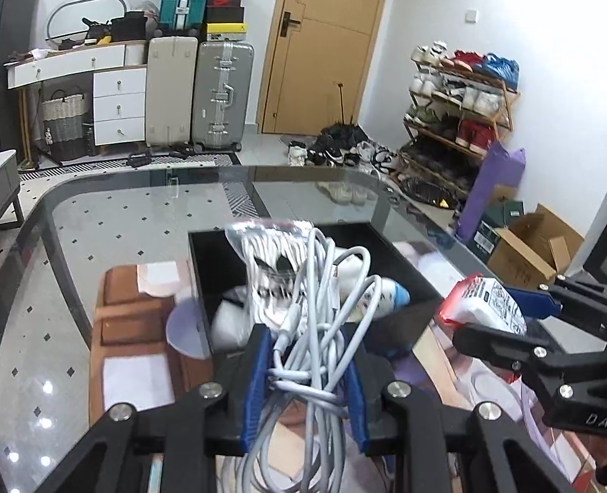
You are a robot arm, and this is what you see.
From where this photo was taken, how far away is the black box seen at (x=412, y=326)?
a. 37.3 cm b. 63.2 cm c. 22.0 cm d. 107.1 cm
c
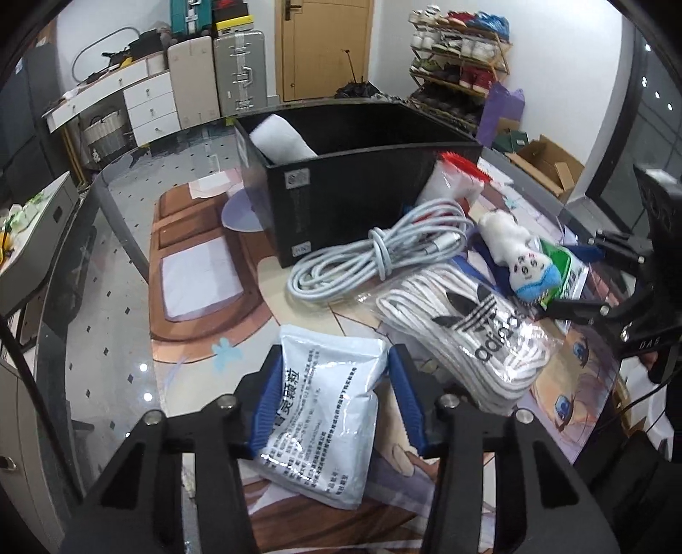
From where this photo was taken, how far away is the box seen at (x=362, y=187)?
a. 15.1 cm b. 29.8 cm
a
